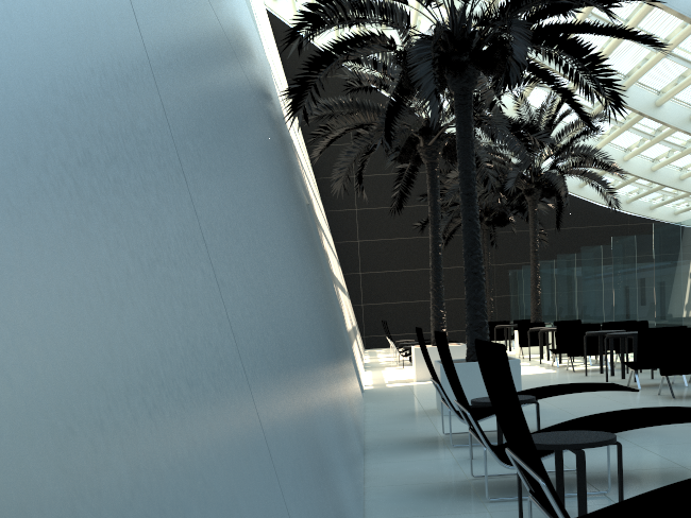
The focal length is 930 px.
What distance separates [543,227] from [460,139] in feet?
83.1

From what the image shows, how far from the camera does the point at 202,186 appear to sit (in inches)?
117

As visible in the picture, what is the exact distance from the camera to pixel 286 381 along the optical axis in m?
3.65

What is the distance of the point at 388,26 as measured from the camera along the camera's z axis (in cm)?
1177

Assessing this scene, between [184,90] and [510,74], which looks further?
[510,74]

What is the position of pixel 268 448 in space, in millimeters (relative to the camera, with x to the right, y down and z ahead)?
(-222, 536, 2606)

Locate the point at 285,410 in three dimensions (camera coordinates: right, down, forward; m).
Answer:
(-0.22, 0.54, 3.31)

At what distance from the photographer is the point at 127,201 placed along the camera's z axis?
1807 mm

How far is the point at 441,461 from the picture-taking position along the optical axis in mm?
7846

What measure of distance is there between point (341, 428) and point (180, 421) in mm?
4762

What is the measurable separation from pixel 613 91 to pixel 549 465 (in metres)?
5.92

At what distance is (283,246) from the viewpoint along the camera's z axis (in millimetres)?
5928

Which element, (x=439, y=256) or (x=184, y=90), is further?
(x=439, y=256)

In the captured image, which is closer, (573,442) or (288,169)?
(573,442)

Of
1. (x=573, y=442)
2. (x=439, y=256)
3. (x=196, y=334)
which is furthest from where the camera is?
(x=439, y=256)

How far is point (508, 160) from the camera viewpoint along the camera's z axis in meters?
25.0

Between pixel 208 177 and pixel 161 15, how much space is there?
1.81 feet

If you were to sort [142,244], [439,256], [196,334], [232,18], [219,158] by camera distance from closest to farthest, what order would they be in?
[142,244], [196,334], [219,158], [232,18], [439,256]

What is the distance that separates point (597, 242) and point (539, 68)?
81.5ft

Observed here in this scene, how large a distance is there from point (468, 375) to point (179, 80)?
8624mm

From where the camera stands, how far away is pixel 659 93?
24.2 metres

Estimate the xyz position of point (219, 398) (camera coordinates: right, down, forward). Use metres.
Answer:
(-0.29, 0.32, 2.10)

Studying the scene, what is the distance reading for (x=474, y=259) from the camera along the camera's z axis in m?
12.0
